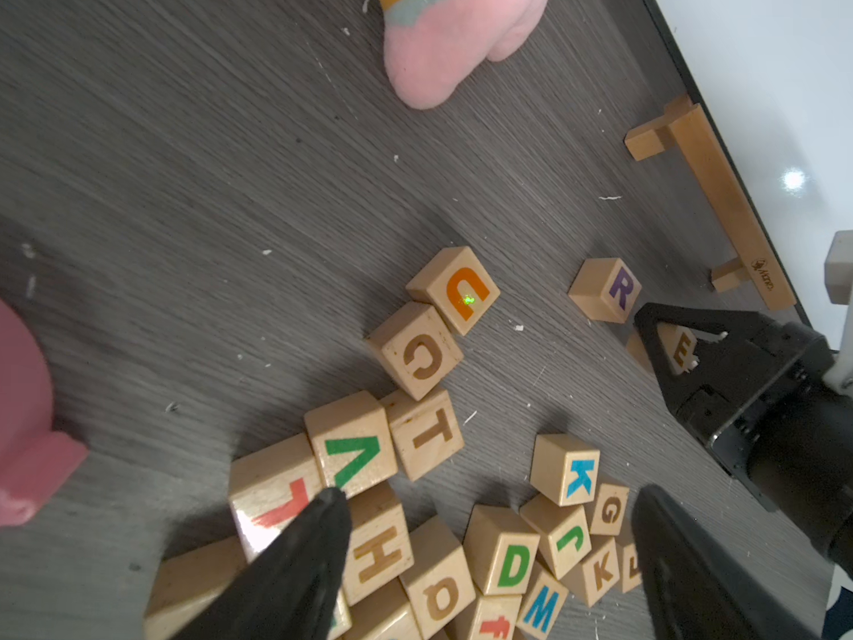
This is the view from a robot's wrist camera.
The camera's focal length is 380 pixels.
lateral correction for the block seen at (415, 347)	left
the pink plush toy seen at (460, 12) side-to-side offset relative to the gripper	left 8 mm
the pink plush toy seen at (460, 12) forward offset from the fingertips along the approach axis	111 mm
the block seen at (415, 347) distance to camera	167 mm
